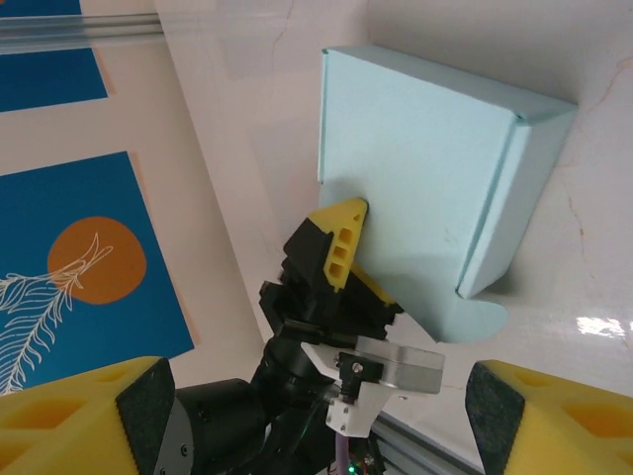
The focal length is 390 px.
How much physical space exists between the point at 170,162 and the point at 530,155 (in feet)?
2.441

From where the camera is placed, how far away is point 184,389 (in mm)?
241

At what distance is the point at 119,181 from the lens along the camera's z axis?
0.747 metres

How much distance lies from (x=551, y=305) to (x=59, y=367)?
76.8cm

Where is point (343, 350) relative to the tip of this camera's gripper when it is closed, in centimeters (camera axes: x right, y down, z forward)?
(1.8, 4.1, 16.3)

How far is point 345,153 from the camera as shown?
27.2 centimetres

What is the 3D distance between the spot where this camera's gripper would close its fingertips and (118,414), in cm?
4.4

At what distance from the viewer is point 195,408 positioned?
0.752 feet

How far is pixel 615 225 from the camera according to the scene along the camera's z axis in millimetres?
176

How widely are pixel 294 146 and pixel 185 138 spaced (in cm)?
47.0

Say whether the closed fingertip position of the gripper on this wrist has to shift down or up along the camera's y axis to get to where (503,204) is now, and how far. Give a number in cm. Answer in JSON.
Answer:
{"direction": "up", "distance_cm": 4.9}

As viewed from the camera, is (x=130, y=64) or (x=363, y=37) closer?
(x=363, y=37)

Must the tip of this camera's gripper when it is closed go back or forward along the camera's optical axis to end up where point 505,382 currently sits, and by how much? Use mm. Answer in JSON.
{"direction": "back", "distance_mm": 17}

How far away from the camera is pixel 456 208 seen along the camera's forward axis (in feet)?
0.649

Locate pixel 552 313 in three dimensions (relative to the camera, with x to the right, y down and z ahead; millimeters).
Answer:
(134, 43, 217)

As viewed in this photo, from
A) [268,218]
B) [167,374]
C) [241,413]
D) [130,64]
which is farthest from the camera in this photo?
[130,64]

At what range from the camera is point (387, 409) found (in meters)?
0.426

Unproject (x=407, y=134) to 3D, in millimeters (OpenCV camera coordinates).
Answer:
(51, -57, 213)

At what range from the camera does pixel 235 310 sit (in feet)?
2.696

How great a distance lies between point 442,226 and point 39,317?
0.734m

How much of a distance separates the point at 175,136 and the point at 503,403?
82.9 centimetres

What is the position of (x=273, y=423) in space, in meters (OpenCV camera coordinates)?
(-0.030, 0.134, 0.279)

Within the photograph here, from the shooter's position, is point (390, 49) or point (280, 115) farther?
point (280, 115)

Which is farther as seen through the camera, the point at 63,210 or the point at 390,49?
the point at 63,210

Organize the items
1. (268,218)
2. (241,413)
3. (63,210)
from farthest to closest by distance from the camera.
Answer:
(63,210) → (268,218) → (241,413)

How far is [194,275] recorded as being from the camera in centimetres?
79.2

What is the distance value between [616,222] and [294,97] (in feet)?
0.981
